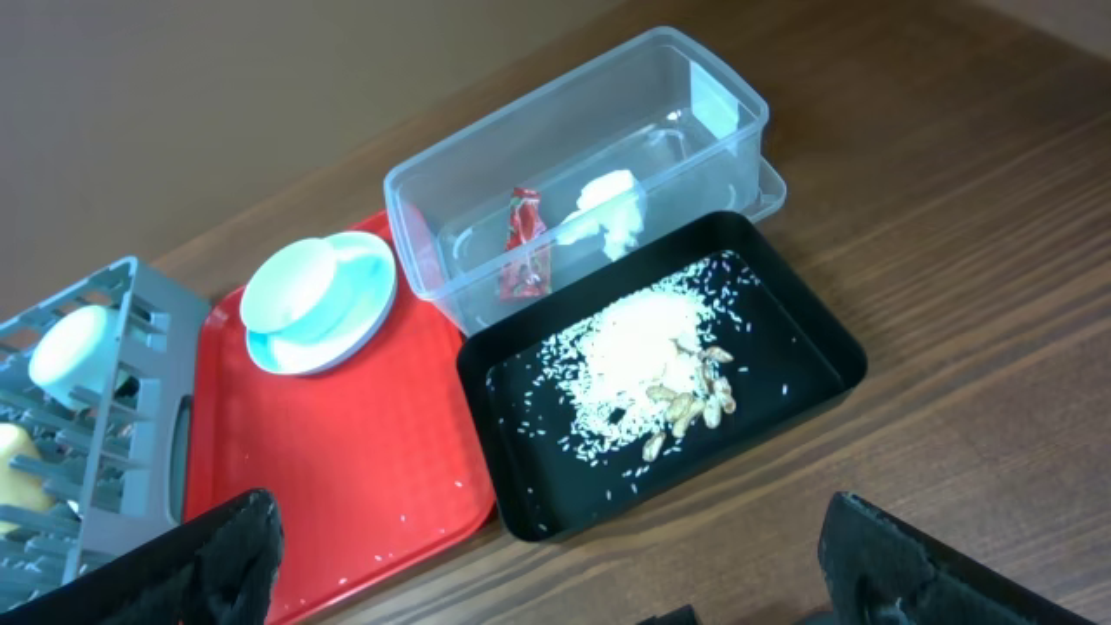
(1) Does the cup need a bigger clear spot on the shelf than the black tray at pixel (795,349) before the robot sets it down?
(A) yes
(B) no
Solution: B
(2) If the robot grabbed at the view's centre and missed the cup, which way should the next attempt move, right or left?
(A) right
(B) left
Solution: B
